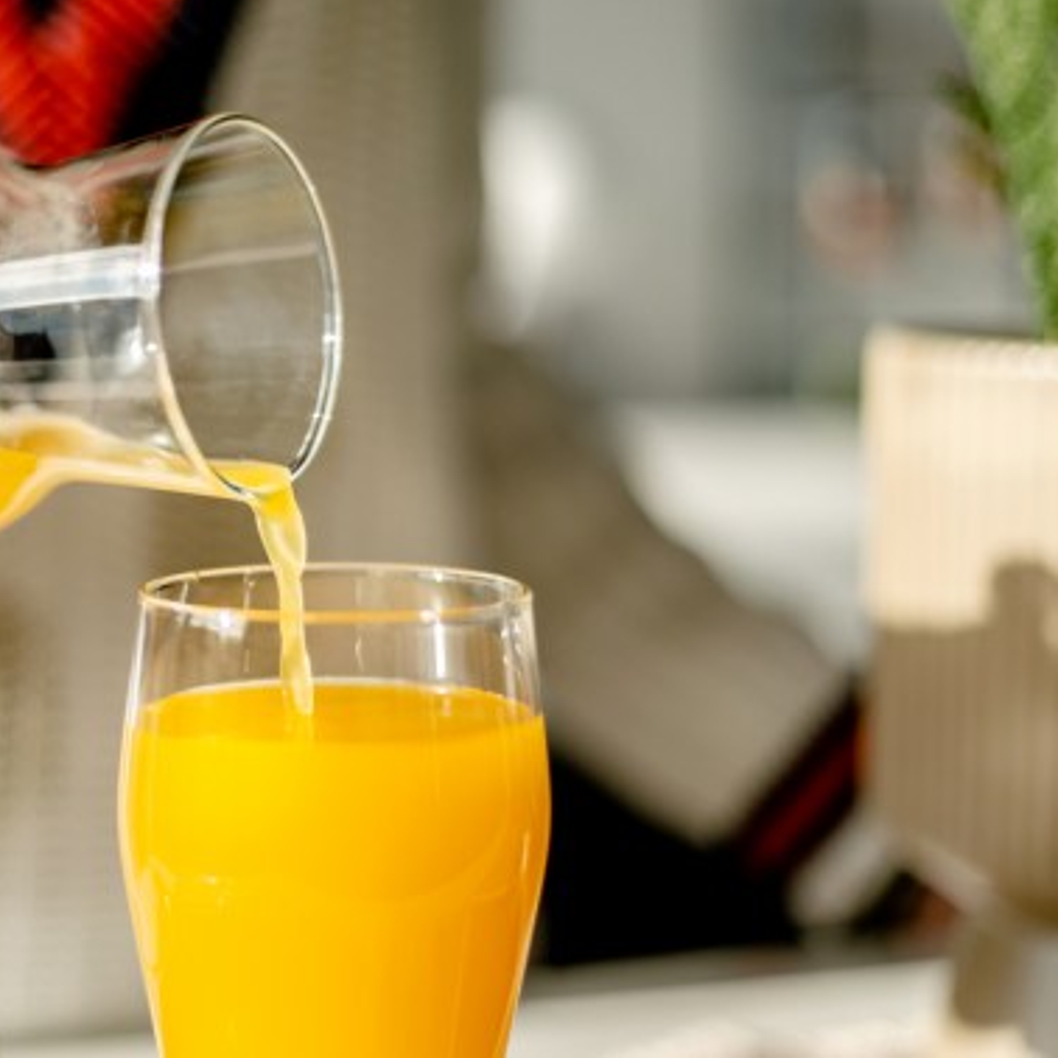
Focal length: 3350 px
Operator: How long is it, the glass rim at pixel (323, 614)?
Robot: About 0.074 metres.
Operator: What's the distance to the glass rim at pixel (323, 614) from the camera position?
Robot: About 0.618 metres.
